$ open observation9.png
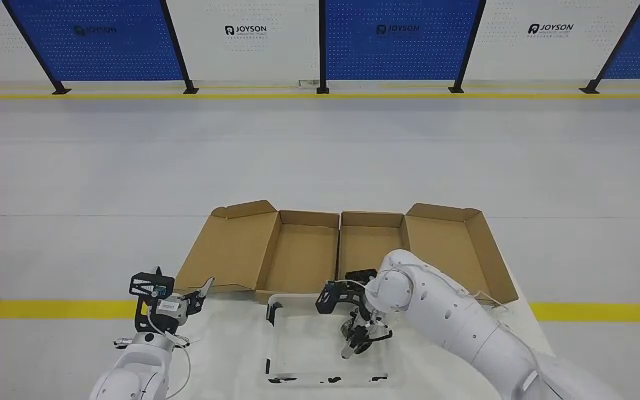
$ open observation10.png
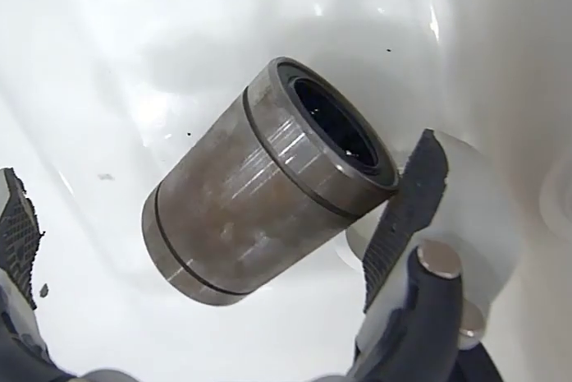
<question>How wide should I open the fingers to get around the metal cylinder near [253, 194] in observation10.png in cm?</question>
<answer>4.7cm</answer>
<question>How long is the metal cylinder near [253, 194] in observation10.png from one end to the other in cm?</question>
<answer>8.1cm</answer>
